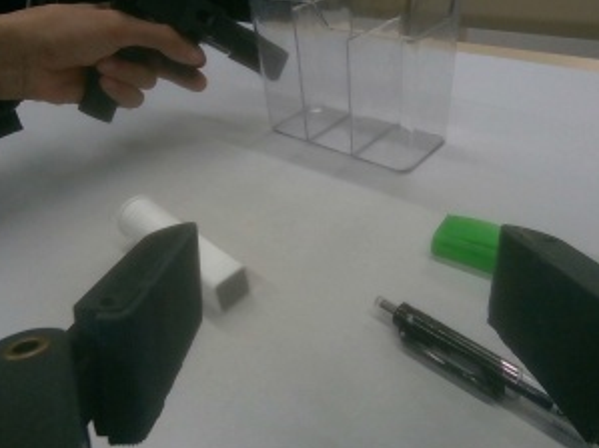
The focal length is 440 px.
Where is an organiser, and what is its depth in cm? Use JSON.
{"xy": [357, 95], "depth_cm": 27.4}
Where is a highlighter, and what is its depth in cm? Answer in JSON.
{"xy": [463, 245], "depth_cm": 21.1}
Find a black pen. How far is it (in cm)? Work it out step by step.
Position in the image: (439, 345)
Endpoints: (485, 395), (505, 360)
Size in the image = √((505 − 485)² + (395 − 360)²) = 40 px
Physical size ≈ 1.5 cm
Distance from the camera = focal length × physical size ÷ size in the image = 440 × 1.5 ÷ 40 = 16.5 cm
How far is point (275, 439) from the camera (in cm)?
15.8
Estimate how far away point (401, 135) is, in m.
0.27
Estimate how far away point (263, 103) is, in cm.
39.8
